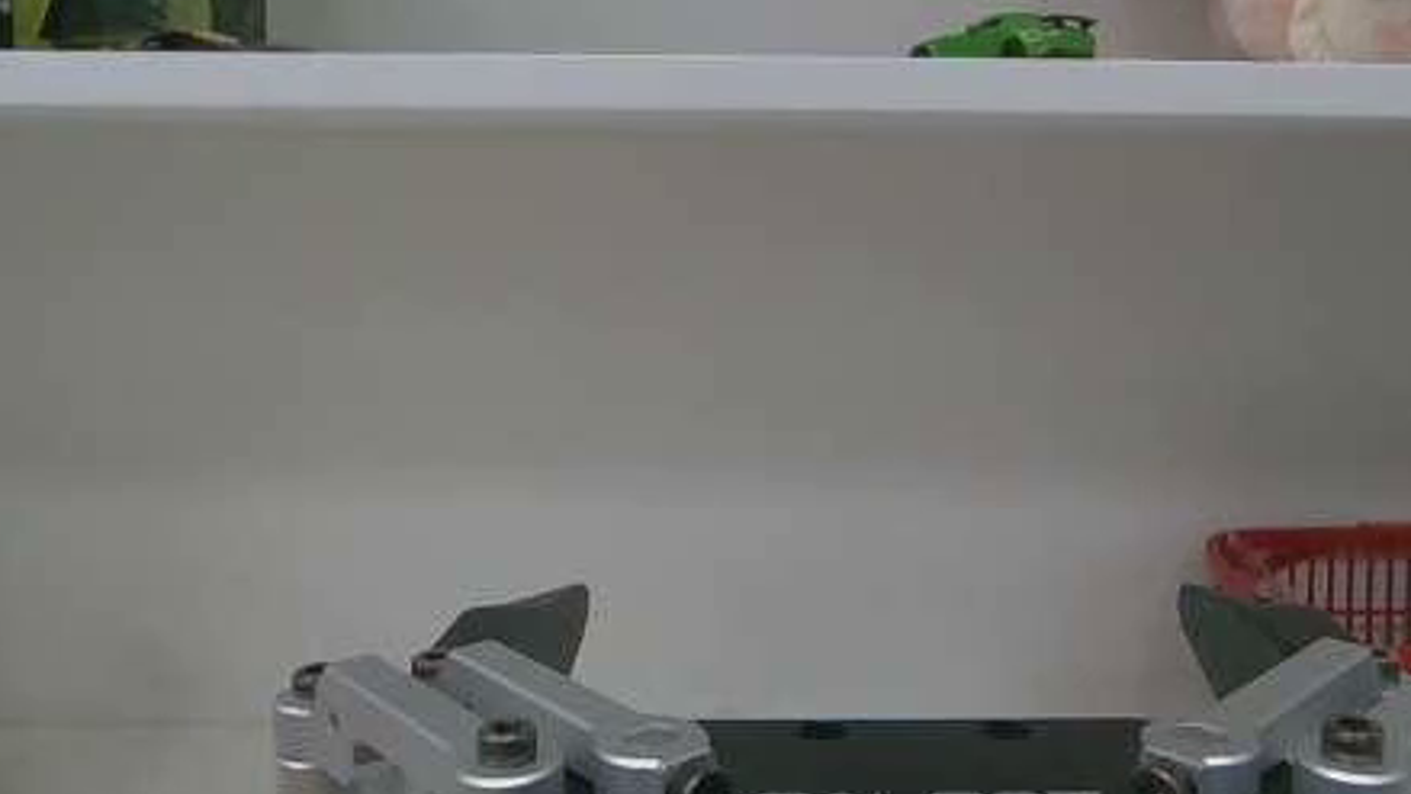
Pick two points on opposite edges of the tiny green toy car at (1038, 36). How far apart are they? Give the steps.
Real span: about 6.1 cm
Opposite edges: (943, 36), (1094, 36)
Span in the image = 1094 - 943 = 151 px
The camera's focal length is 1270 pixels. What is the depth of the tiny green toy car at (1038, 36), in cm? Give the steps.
Distance = focal length * real span / span in the image = 1270 * 6.1 / 151 = 51.3 cm
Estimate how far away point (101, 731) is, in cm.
69.2
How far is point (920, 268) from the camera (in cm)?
67.7
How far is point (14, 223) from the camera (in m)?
0.664
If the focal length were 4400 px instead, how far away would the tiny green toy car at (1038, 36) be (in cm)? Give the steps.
Distance = focal length * real span / span in the image = 4400 * 6.1 / 151 = 177.7 cm
